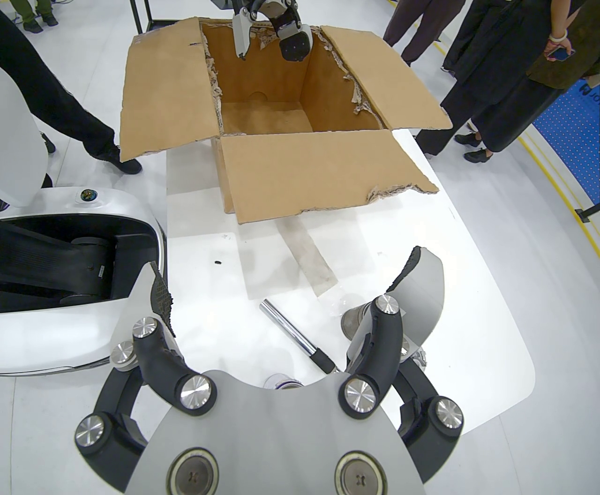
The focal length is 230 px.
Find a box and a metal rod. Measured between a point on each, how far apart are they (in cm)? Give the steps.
Box: pixel (309, 110), depth ≈ 48.9 cm
Metal rod: pixel (269, 310), depth ≈ 32.9 cm
Difference in the image plane ≈ 39.9 cm
Depth difference = 48.9 - 32.9 = 16.0 cm
Total distance = sqrt(difference in the image plane^2 + depth difference^2) = sqrt(39.9^2 + 16.0^2) = 43.0 cm
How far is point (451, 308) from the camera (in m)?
0.390
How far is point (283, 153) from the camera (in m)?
0.247
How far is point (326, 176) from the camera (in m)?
0.240
